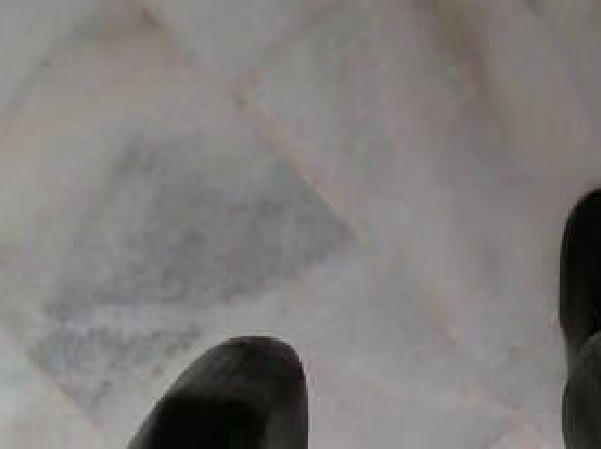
The distance between the lens and the spot at pixel 257,174 is 67 centimetres.
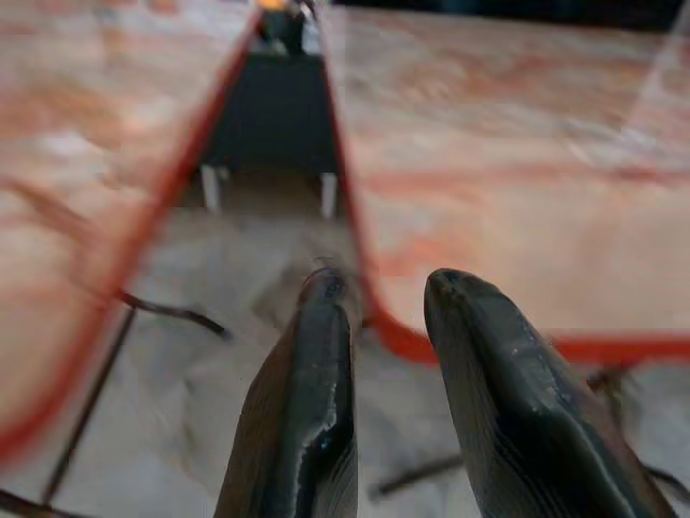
The distance between the lens and the spot at pixel 203,82 is 34 centimetres.
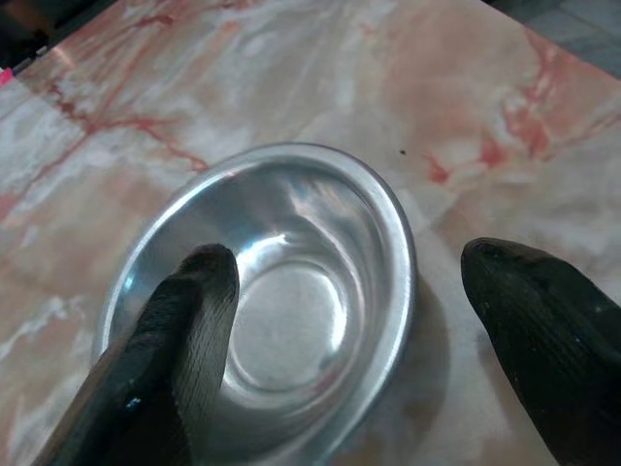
The distance between the lens and the spot at pixel 191,213 is 17 centimetres.
